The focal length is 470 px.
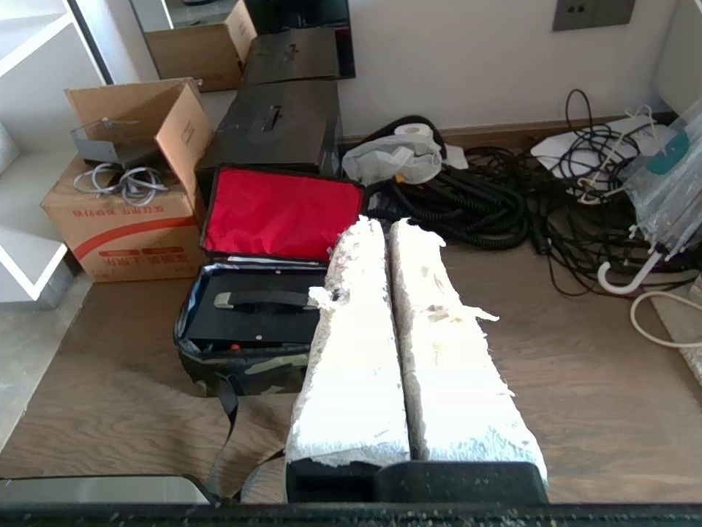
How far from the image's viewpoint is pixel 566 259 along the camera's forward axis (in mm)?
1000

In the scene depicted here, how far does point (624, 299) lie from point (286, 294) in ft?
2.135

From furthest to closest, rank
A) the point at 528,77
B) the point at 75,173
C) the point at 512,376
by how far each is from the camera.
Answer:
the point at 528,77 → the point at 75,173 → the point at 512,376

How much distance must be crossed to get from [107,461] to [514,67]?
4.045ft

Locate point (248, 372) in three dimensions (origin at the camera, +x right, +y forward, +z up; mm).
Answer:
(-163, 741, -171)

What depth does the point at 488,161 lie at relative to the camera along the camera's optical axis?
1280 mm

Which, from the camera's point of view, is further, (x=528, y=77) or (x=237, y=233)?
(x=528, y=77)

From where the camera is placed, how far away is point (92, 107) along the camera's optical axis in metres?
1.051

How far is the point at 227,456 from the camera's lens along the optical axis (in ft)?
2.529

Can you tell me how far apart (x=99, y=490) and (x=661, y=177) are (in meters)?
0.932

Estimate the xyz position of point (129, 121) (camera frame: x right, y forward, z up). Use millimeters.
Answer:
(-508, 1069, 325)

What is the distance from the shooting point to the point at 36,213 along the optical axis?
110.4 cm

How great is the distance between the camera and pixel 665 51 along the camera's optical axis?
3.740 feet

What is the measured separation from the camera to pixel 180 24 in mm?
1129

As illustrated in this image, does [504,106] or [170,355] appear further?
[504,106]

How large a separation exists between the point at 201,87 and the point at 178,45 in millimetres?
115

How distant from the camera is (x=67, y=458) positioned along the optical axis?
2.604 ft

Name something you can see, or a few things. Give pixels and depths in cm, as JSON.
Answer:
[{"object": "bag", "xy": [240, 362], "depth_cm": 72.8}]
